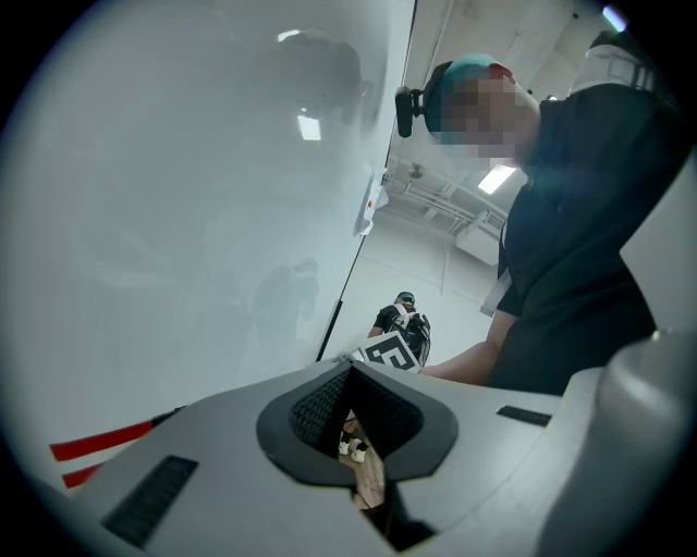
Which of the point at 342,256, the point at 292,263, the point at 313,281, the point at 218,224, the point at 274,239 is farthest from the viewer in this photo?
the point at 342,256

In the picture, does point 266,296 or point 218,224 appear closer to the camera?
point 218,224

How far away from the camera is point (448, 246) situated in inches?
112.40

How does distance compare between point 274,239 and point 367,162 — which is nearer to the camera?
point 274,239

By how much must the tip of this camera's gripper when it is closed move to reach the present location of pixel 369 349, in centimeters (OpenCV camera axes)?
(2.2, 4.9, 11.2)

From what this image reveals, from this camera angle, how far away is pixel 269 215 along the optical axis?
112 mm

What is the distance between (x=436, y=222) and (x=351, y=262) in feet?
9.51

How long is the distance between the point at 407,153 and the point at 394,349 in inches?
96.16

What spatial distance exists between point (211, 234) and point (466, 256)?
11.938 feet

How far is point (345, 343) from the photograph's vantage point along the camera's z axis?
85.66 inches

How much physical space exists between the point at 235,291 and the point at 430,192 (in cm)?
287.7

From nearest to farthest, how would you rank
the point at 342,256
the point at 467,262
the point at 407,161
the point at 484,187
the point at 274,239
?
the point at 274,239 → the point at 342,256 → the point at 484,187 → the point at 407,161 → the point at 467,262

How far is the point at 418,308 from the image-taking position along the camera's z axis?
95.04 inches

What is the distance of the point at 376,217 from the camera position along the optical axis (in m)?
3.01

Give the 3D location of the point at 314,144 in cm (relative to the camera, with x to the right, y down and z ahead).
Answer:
(-3.1, -12.2, 12.4)

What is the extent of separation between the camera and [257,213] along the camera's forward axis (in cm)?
9.8

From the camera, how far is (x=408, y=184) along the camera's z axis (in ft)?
7.05

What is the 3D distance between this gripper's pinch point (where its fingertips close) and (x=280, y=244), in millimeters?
114

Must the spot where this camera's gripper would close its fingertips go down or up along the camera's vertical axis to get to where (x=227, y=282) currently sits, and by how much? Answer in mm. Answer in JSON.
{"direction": "up", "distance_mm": 51}

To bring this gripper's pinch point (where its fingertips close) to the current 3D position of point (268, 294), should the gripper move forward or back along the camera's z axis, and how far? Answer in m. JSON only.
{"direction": "forward", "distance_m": 0.040}

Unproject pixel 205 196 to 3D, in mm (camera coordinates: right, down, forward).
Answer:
(-66, -38, 57)

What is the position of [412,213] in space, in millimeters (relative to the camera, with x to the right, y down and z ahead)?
(1202, -1224, 2892)

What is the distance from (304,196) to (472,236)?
302.3 cm

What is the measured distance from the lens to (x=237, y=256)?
0.10 metres

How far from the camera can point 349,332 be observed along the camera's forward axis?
7.323 ft

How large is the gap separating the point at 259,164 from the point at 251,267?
71mm

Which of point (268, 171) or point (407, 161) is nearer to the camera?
point (268, 171)
